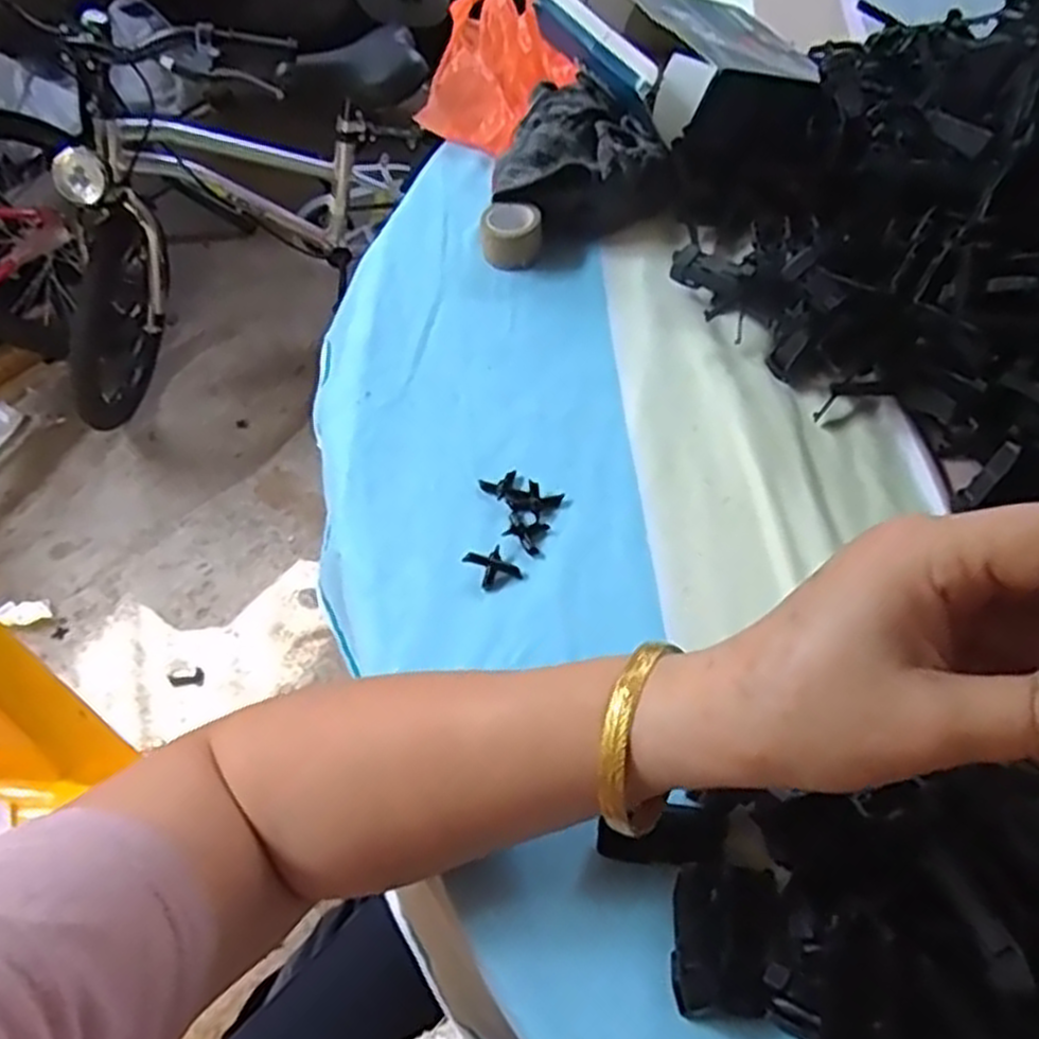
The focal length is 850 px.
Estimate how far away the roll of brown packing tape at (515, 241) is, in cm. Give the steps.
Edges: (510, 202), (510, 271)
Actual size: about 4.2 cm
Apparent size = 271 - 202 = 69 px
Depth = focal length * actual size / apparent size = 850 * 4.2 / 69 = 51.7 cm
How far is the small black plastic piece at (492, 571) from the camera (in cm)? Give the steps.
Edges: (462, 557), (523, 578)
Actual size: about 3.0 cm
Apparent size = sqrt((523 - 462)^2 + (578 - 557)^2) = 65 px
Depth = focal length * actual size / apparent size = 850 * 3.0 / 65 = 39.2 cm
